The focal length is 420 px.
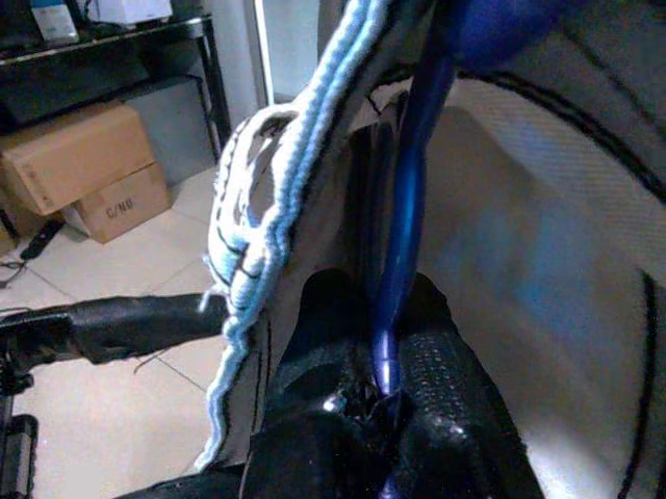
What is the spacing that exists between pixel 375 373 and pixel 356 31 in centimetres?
4.8

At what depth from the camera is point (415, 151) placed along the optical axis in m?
0.063

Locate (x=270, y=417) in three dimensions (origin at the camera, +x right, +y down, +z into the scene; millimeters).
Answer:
(-9, 25, 61)

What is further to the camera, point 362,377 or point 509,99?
point 509,99

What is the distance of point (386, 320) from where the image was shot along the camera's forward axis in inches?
2.58

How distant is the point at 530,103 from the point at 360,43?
0.042 metres

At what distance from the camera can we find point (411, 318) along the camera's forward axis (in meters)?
0.068

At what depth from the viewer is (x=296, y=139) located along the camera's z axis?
6.0cm

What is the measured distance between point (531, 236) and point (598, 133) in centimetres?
3.8

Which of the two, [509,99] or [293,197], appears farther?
[509,99]

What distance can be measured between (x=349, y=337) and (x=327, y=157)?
28 millimetres

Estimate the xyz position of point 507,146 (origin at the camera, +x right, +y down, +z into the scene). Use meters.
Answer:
(0.038, -0.022, 0.090)

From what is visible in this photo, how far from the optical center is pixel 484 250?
122mm

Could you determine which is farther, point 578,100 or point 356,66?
point 578,100

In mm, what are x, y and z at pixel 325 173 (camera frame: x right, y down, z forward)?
(-1, -11, 62)

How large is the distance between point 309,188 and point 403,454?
0.128 feet

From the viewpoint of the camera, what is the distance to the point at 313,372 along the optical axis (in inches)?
2.41

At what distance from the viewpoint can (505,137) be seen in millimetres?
89

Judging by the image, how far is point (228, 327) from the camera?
0.079 metres

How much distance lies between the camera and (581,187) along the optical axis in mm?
86
